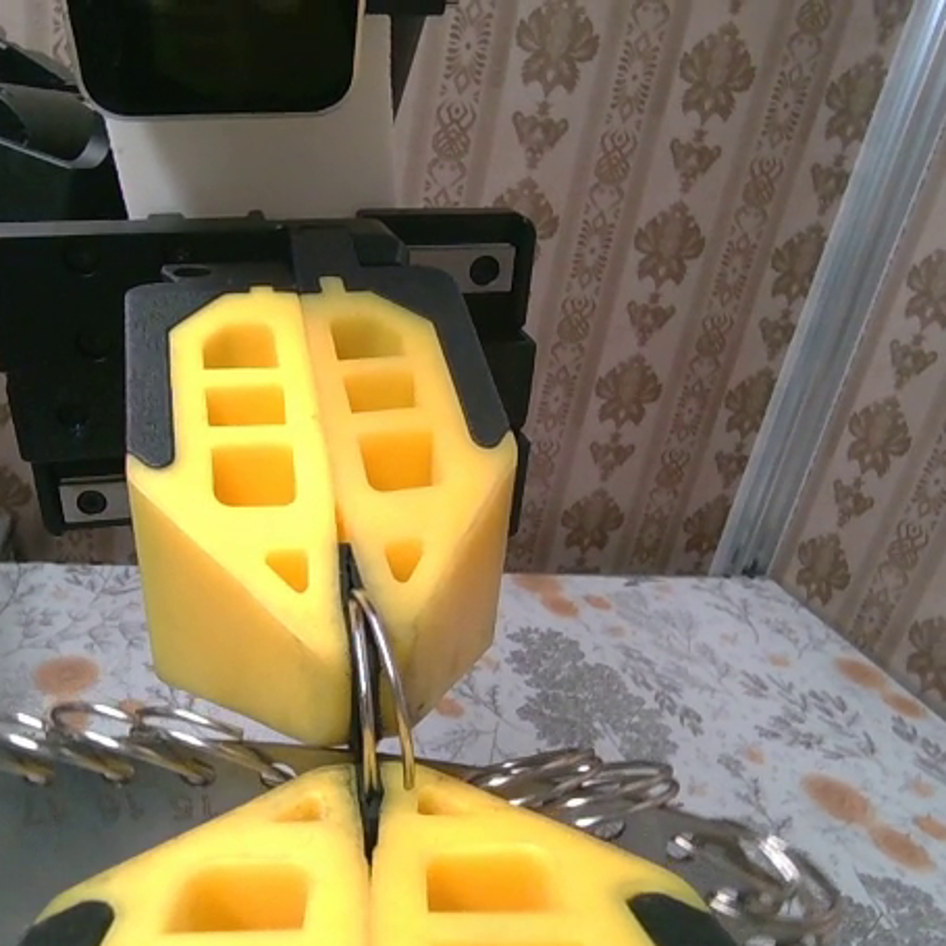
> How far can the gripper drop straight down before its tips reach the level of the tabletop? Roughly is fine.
Roughly 268 mm.
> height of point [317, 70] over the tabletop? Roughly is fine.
Roughly 347 mm.
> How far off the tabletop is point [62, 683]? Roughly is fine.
Roughly 0 mm.
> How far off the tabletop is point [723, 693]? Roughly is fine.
Roughly 0 mm.
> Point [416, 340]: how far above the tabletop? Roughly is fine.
Roughly 312 mm.
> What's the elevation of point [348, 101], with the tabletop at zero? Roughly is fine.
Roughly 344 mm.
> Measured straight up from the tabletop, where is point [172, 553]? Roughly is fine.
Roughly 290 mm.
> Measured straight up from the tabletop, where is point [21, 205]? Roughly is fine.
Roughly 310 mm.
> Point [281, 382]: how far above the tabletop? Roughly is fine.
Roughly 306 mm.
